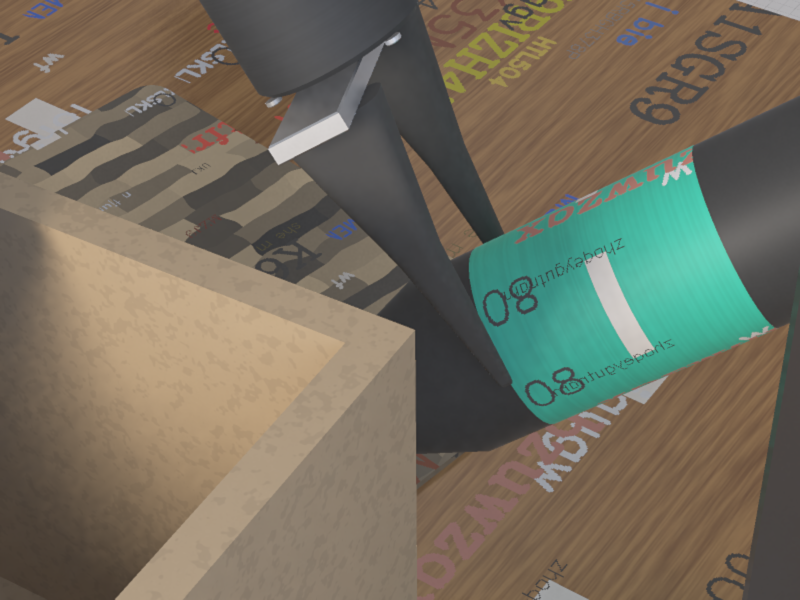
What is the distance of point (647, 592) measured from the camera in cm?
59.8

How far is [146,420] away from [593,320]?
13.2cm

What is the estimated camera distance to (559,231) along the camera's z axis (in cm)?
54.0

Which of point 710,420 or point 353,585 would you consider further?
point 710,420

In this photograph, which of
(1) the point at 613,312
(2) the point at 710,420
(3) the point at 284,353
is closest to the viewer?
(3) the point at 284,353

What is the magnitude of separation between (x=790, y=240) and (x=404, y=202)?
0.357 ft

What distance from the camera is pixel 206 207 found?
75.2 centimetres

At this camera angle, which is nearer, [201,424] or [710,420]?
[201,424]

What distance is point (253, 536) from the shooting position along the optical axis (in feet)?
1.301

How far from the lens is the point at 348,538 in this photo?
0.445m

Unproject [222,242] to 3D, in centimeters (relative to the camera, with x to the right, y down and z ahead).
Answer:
(-7.2, -2.3, 73.5)

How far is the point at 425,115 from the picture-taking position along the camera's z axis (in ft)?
1.871

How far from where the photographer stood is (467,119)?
0.802 m

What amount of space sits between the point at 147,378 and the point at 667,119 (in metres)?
0.377

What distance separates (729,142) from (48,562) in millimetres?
249

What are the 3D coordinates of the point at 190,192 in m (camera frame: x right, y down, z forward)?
(-0.088, -0.045, 0.760)

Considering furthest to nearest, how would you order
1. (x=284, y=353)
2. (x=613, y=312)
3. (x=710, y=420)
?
1. (x=710, y=420)
2. (x=613, y=312)
3. (x=284, y=353)

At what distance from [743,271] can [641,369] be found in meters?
0.045

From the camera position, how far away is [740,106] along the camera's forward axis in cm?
80.7

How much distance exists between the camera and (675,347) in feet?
1.744

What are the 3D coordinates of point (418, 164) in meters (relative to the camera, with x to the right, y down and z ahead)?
(0.008, -0.058, 0.777)

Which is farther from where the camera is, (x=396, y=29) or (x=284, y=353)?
(x=396, y=29)

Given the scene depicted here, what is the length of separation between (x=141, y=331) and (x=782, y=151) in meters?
0.186
